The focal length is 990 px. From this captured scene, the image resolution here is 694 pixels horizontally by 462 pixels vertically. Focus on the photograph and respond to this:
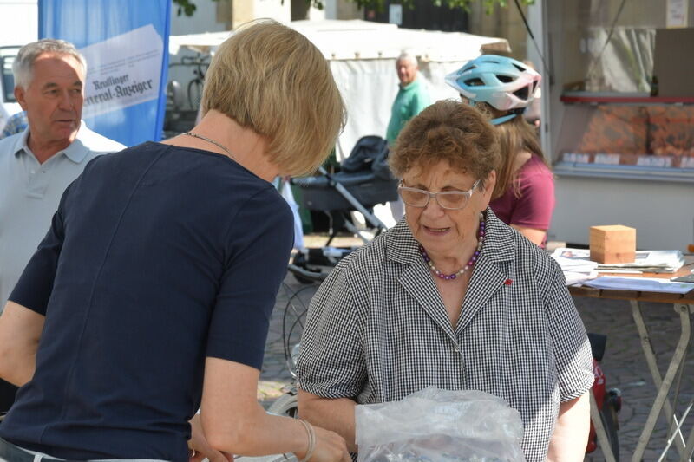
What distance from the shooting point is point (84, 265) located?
6.23 feet

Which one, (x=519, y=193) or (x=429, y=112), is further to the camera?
(x=519, y=193)

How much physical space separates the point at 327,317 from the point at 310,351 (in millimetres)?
103

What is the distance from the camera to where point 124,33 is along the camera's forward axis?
16.6 feet

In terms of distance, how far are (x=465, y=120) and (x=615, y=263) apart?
72.8 inches

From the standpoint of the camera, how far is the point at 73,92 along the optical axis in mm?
4020

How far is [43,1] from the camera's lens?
5.38 m

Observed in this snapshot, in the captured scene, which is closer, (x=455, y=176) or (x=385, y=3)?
(x=455, y=176)

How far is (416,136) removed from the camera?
2740 mm

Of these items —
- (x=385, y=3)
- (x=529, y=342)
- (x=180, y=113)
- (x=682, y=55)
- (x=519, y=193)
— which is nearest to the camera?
(x=529, y=342)

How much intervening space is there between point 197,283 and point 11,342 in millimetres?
505

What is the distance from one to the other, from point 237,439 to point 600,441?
95.7 inches

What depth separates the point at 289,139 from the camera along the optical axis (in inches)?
78.7

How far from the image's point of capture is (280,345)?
7215 millimetres

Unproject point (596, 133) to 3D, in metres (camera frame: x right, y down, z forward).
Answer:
(2.31, -0.91, 9.18)

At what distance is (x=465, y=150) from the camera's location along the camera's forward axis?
2.71m

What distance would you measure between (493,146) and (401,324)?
575 mm

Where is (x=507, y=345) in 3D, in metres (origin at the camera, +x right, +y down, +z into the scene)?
(0.42, 0.30, 2.61)

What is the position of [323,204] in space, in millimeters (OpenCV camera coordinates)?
(-235, -265, 9750)

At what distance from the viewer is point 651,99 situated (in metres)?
8.90

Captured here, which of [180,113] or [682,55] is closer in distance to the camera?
[682,55]

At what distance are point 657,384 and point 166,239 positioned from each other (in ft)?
9.51

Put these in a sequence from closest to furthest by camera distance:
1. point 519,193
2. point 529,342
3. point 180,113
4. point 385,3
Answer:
point 529,342, point 519,193, point 180,113, point 385,3
